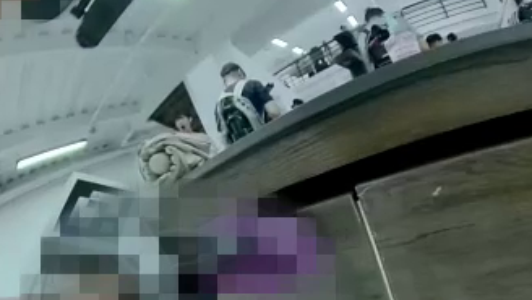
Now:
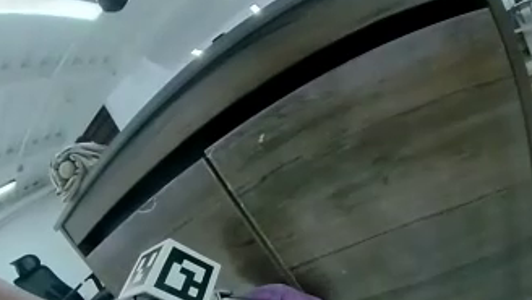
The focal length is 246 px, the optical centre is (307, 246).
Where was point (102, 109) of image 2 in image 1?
[181, 85]
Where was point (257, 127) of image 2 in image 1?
[435, 177]
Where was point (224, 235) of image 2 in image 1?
[346, 282]
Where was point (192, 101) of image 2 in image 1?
[358, 122]
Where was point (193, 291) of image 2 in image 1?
out of view
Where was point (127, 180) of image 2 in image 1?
[238, 194]
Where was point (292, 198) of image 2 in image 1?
[446, 265]
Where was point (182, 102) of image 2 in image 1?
[343, 120]
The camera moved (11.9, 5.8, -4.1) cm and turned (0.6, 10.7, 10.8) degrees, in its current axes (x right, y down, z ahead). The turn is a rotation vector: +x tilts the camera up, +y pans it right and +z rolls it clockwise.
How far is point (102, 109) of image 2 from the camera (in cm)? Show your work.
Same point in image 1: (181, 85)
Lens distortion: too large to triangulate
Estimated depth ≈ 286.8 cm
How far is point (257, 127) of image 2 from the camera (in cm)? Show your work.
Same point in image 1: (435, 177)
Lens distortion: too large to triangulate
Estimated depth ≈ 26.1 cm
